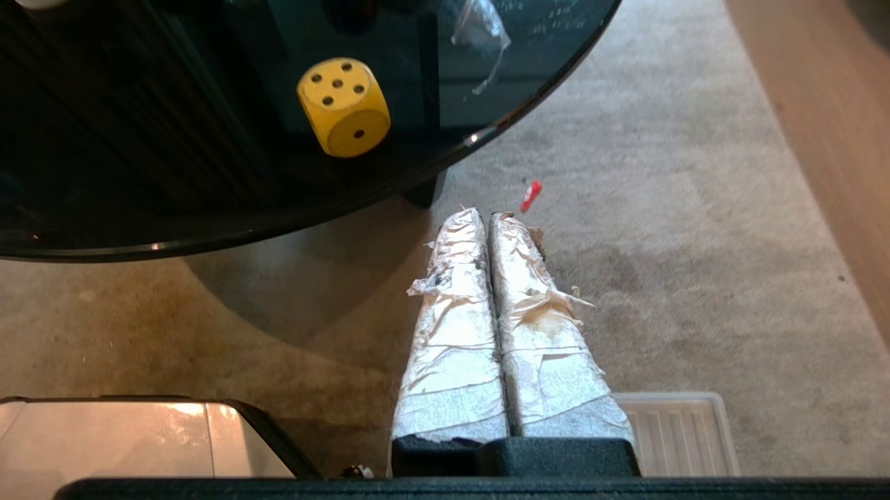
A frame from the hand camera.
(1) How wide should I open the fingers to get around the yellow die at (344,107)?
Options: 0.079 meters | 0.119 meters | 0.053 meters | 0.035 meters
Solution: 0.053 meters
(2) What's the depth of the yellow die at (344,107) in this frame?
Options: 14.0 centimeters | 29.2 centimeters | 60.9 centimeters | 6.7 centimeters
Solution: 29.2 centimeters
